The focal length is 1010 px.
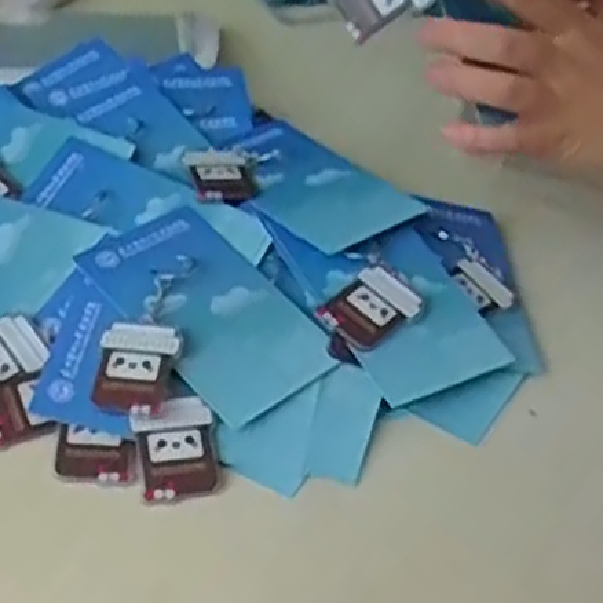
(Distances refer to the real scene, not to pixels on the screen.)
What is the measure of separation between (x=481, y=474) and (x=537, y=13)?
23.8cm

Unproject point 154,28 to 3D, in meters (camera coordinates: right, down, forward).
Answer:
(-0.120, -0.223, 0.826)

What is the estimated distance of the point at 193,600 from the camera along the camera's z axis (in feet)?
1.435

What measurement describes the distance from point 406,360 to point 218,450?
11.3cm

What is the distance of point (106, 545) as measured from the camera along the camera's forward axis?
45.3 centimetres

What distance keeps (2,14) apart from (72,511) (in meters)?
0.514

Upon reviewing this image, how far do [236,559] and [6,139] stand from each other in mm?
308

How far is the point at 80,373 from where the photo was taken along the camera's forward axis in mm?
497

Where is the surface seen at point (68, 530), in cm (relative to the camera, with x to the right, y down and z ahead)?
(-10.6, 10.4, 45.6)

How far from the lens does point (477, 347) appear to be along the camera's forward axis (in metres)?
0.539

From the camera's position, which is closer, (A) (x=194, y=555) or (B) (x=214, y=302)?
(A) (x=194, y=555)

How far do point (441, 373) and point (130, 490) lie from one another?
6.65 inches

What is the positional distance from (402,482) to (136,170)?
25.3 centimetres

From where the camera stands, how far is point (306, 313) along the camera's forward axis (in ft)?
1.799

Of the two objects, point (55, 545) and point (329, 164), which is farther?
point (329, 164)

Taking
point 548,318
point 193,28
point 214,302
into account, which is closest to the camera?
point 214,302

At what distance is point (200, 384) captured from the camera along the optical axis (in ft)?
1.643

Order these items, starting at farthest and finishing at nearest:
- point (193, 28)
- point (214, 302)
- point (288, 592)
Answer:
1. point (193, 28)
2. point (214, 302)
3. point (288, 592)

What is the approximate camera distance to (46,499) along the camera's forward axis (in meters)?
0.464

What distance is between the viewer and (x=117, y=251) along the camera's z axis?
55.5 cm

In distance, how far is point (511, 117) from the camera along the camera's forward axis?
52.4cm

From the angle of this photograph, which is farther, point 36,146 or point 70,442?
point 36,146

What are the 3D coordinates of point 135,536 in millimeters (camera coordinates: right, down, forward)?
(-75, 106, 454)
